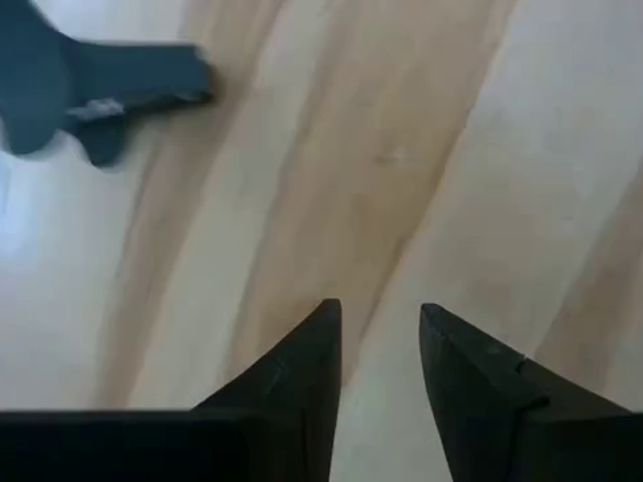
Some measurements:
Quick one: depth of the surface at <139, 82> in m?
The depth is 0.12 m.
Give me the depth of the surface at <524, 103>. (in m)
About 0.11 m from the camera.
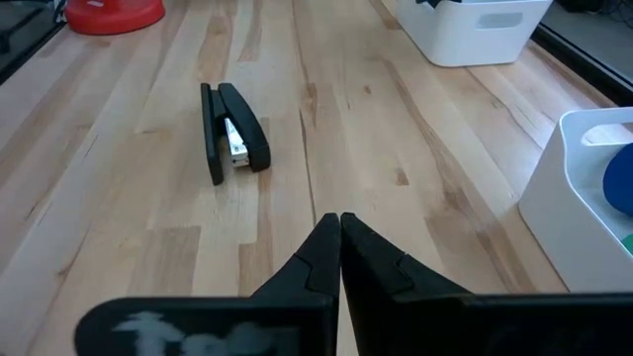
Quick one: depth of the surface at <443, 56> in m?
The depth is 0.41 m.
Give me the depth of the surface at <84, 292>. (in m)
About 0.21 m from the camera.
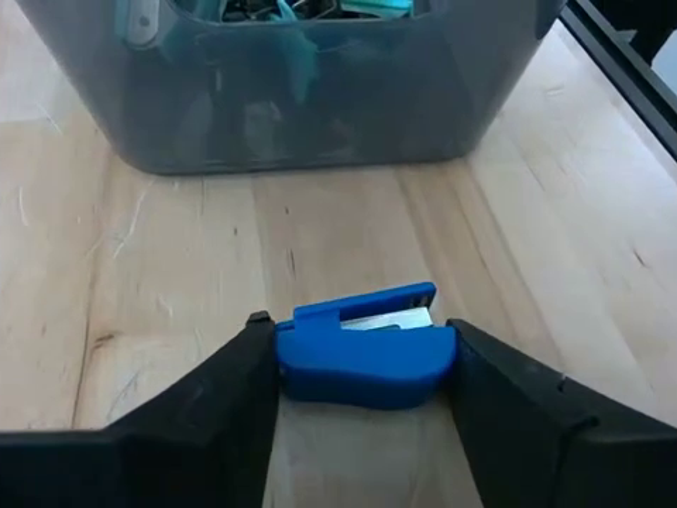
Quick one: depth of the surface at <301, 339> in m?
The depth is 0.09 m.
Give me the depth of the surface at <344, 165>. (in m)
About 0.14 m from the camera.
